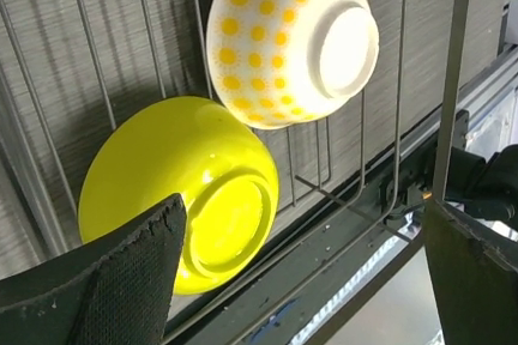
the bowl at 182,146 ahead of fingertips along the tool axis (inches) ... 2.4
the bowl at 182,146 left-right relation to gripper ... left
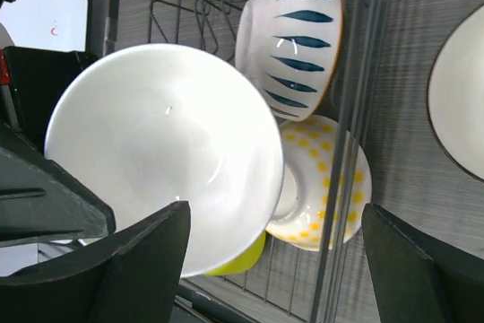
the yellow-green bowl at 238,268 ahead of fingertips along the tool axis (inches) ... 2.7
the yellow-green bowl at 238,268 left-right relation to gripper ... left
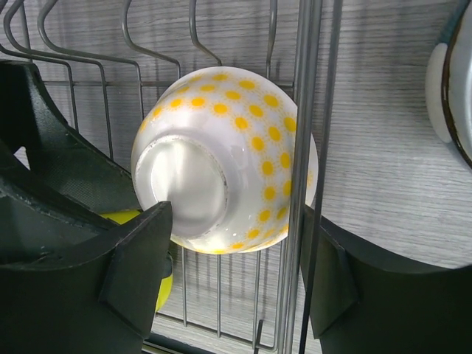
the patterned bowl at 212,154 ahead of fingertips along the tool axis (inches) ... 0.3
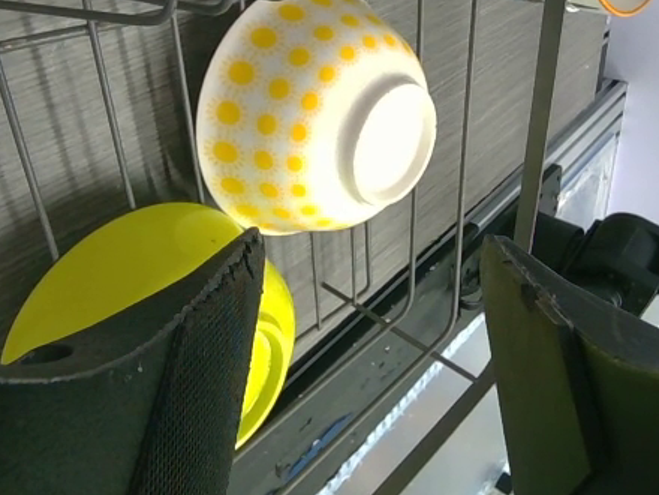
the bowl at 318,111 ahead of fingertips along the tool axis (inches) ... 3.0
